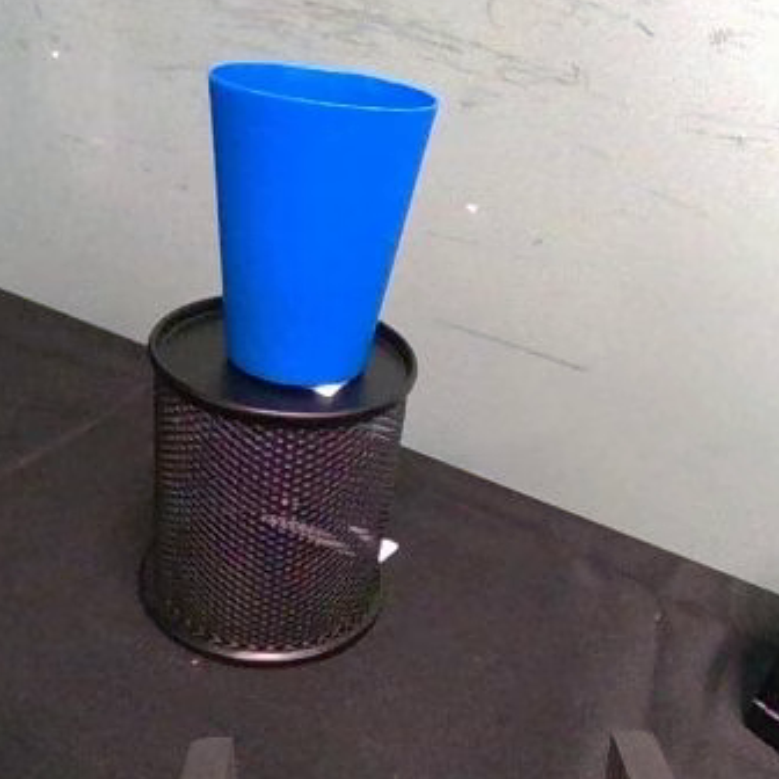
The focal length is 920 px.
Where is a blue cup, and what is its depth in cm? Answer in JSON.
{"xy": [318, 149], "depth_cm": 22.6}
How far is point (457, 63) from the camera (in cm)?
60.3
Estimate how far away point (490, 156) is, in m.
0.618
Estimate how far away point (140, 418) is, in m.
0.426
